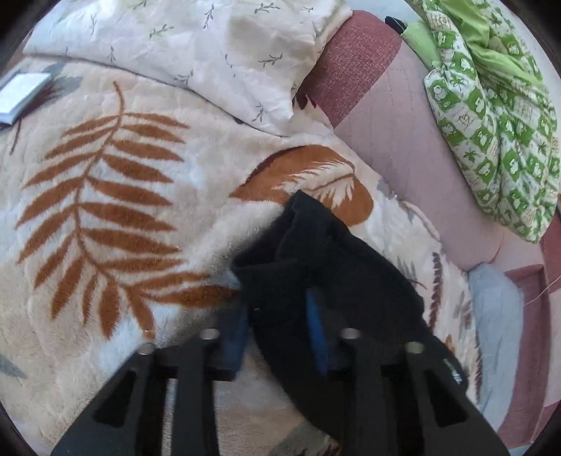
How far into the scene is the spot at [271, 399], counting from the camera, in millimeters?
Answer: That's 105 mm.
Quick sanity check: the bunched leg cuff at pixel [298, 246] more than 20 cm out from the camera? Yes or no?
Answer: No.
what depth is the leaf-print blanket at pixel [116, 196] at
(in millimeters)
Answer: 96 mm.
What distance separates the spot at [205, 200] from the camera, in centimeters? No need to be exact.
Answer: Approximately 13 cm.
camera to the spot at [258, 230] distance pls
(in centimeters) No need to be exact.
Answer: Roughly 14 cm from the viewpoint.
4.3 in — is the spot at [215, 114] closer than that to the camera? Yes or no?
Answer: No.
